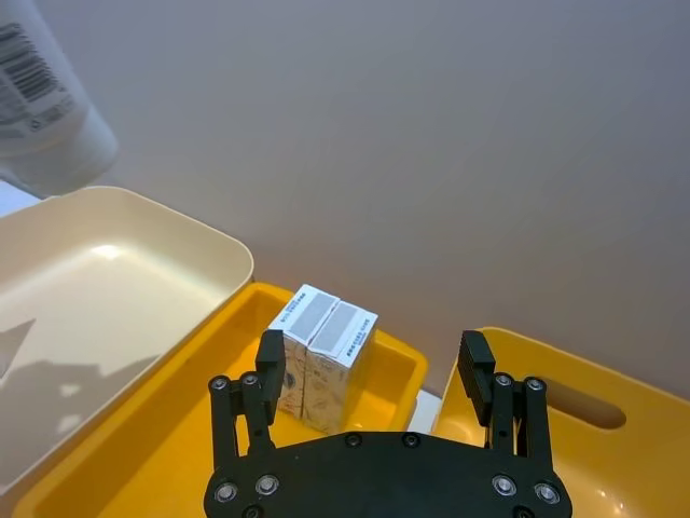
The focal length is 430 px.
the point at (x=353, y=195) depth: 0.351 m
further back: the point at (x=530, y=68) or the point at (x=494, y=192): The point at (x=494, y=192)
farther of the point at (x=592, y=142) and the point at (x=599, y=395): The point at (x=599, y=395)
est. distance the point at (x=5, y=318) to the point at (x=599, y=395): 0.541 m
